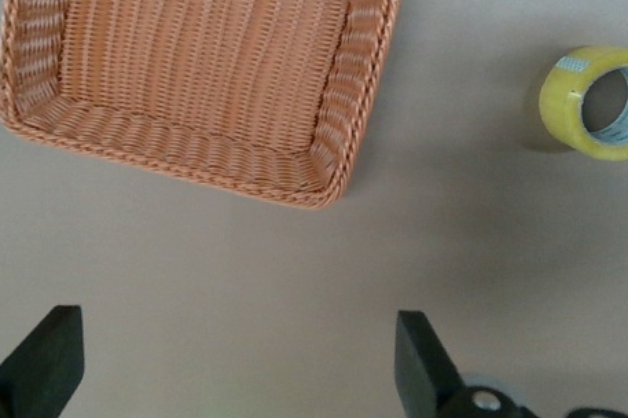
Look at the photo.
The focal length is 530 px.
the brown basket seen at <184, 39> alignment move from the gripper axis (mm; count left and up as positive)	+81, +129
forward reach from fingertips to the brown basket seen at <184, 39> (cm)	39.3
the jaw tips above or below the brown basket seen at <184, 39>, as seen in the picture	below
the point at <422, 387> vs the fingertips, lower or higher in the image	lower
